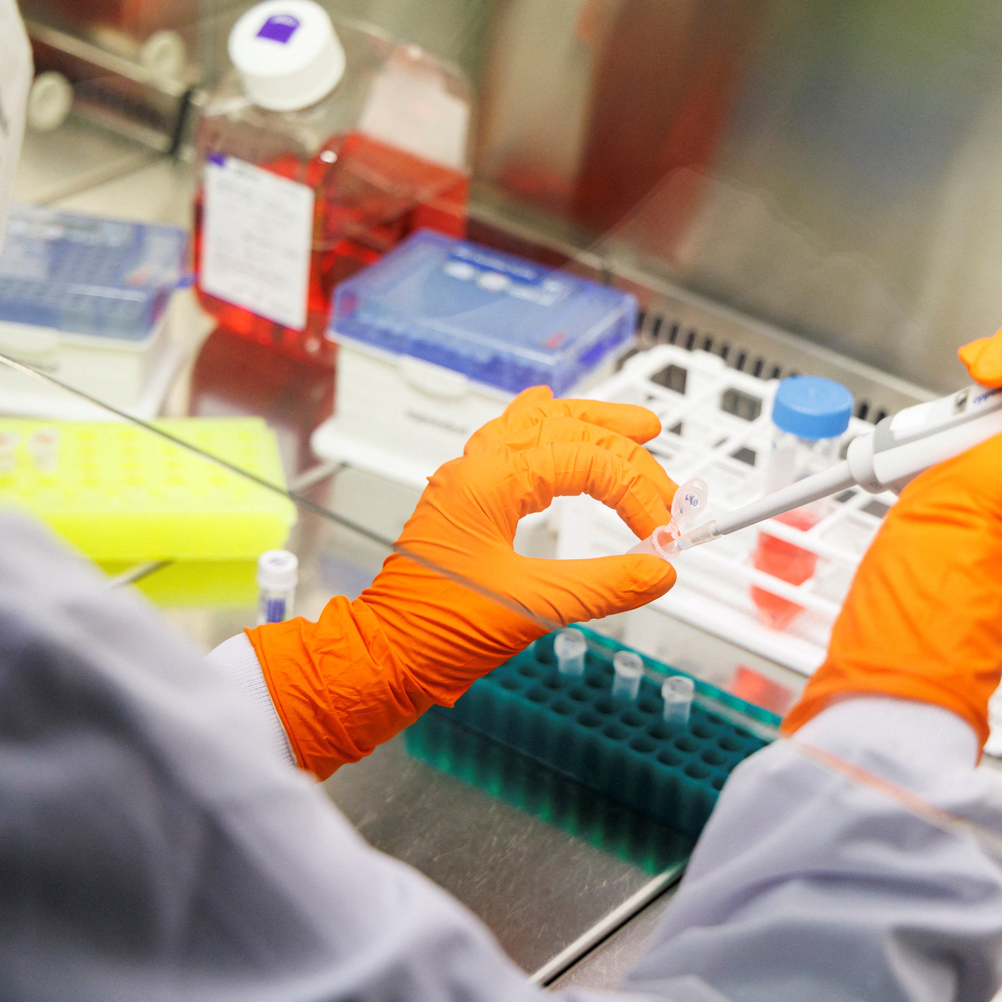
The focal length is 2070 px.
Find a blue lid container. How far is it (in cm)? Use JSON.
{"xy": [484, 314], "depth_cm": 92.8}
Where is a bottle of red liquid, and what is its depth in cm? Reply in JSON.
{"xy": [789, 463], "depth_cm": 75.4}
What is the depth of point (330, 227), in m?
1.007
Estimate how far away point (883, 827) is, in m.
0.609
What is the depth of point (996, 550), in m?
0.658
